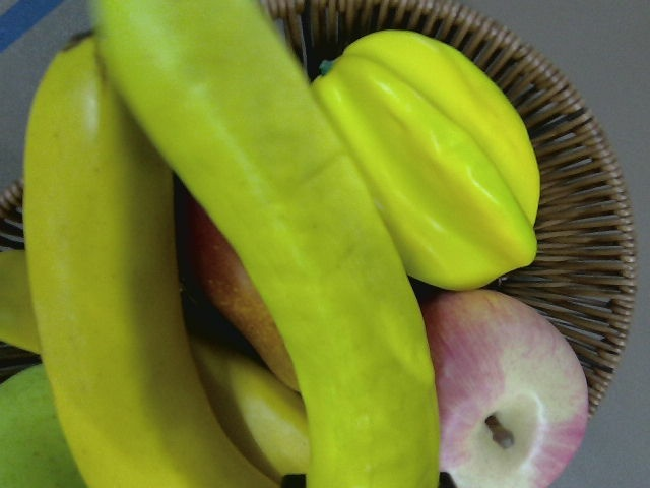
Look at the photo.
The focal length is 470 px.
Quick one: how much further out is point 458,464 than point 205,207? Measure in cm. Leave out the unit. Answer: 5.0
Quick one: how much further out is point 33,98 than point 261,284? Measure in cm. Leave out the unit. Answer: 8.6
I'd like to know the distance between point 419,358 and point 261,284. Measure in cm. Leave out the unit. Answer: 4.6
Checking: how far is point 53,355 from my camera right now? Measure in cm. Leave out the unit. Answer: 13.0
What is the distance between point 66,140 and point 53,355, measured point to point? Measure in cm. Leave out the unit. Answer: 5.9
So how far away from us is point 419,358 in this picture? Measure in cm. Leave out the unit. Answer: 12.2
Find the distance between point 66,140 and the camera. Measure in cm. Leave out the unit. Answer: 11.7
